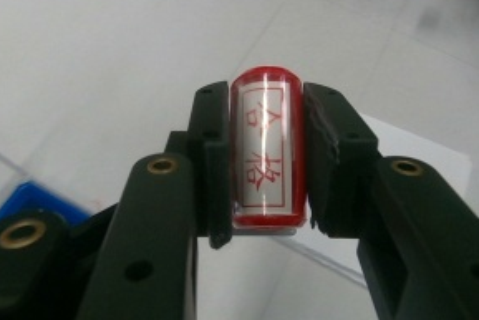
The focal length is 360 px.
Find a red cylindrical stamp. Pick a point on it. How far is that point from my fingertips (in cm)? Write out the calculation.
Where the fingertips would meet: at (256, 132), depth ≈ 10.8 cm
Red cylindrical stamp: at (267, 184), depth ≈ 10.1 cm
Ahead = object depth - fingertip depth = 10.1 - 10.8 = -0.7 cm
Right of the fingertips ≈ 0.3 cm
Down from the fingertips ≈ 1.5 cm
Distance = sqrt(ahead^2 + right^2 + down^2) = sqrt((-0.7)^2 + 0.3^2 + 1.5^2) = 1.7 cm
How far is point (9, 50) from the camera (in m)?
0.260
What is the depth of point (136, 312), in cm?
4.7
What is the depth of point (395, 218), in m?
0.069
